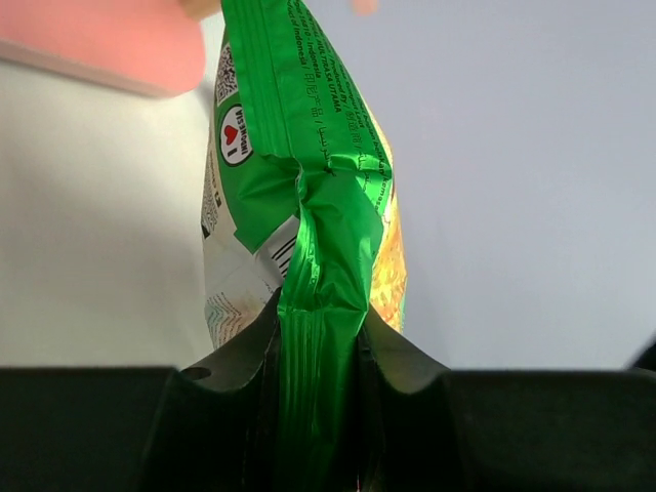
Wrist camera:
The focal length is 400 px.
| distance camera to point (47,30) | 21.4 cm |
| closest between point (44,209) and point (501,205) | Point (44,209) |
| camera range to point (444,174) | 74.2 cm |
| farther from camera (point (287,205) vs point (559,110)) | Point (559,110) |
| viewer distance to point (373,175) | 12.2 cm |
